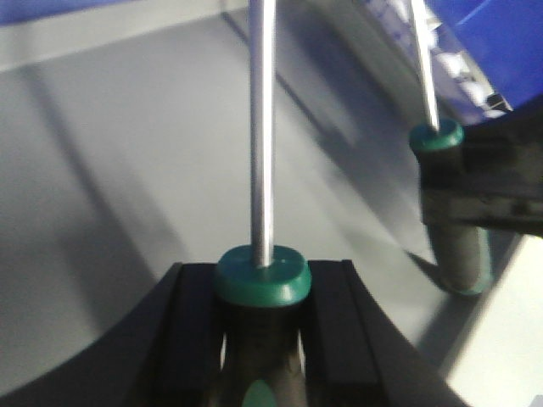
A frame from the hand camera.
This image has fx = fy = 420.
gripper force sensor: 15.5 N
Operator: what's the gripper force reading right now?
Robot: The gripper force sensor reads 15.5 N.
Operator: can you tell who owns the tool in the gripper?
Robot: No, the photo can't tell me who owns it.
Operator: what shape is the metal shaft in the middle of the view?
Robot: It's a long, straight, thin rod.
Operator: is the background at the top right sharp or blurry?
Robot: blurry, out of focus
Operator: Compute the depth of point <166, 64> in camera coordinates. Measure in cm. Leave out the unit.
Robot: 23.4
